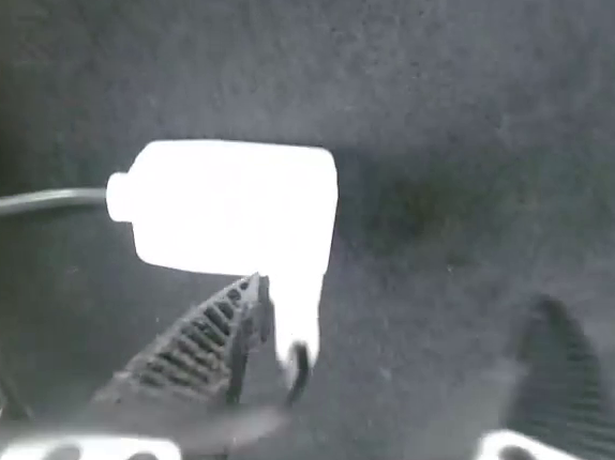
(1) Which one is closer up, point (x=289, y=430) or the white socket seen at (x=235, y=205)? Return JSON.
Solution: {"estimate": "white socket seen at (x=235, y=205)"}
(2) Which is closest to the camera between point (x=189, y=348) and point (x=369, y=435)? Return JSON.
Solution: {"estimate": "point (x=189, y=348)"}
(3) Determine whether point (x=238, y=266) or point (x=422, y=407) is closer to the camera. Return JSON.
Solution: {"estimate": "point (x=238, y=266)"}
